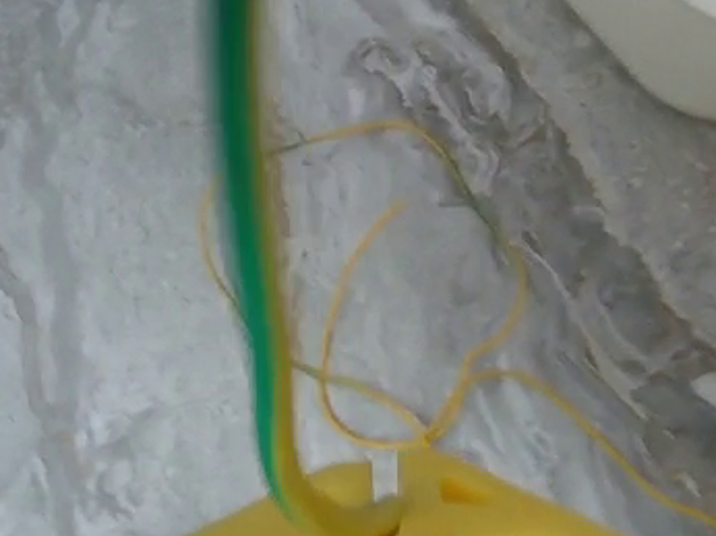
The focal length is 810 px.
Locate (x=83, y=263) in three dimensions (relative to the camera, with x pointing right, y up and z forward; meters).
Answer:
(-0.117, 0.002, 0.350)

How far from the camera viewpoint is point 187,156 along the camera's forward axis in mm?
369

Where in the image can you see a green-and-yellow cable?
(239,152)

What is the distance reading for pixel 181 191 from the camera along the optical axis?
1.186 feet

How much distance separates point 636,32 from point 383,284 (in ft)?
0.504

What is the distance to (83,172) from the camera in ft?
1.210

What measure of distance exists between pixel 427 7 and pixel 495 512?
0.356 metres

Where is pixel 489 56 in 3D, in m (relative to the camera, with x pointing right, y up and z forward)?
(0.064, 0.103, 0.383)

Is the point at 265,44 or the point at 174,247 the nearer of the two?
the point at 174,247

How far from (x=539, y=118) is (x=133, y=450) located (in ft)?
0.733

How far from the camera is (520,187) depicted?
1.156 feet

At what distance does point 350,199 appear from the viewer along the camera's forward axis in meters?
0.355

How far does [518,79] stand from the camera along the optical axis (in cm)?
37.6

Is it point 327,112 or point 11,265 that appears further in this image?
point 327,112

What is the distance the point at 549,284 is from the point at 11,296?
0.739 feet

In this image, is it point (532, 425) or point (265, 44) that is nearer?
point (532, 425)

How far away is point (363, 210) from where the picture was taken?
353 millimetres

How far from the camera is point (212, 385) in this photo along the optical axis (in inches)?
12.77
